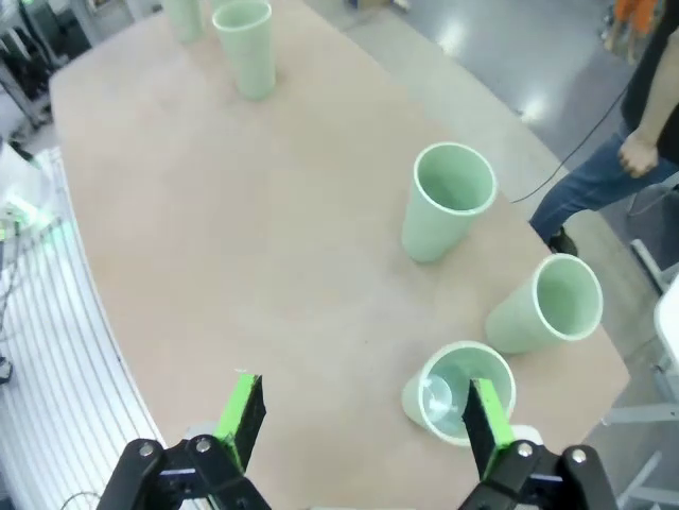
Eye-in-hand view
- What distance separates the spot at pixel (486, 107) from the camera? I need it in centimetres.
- 174.6 cm
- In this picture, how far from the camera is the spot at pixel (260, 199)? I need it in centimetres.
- 53.9 cm
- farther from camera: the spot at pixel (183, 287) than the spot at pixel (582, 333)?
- yes
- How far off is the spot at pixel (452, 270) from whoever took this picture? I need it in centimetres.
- 50.5 cm
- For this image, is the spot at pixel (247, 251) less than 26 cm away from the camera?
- no
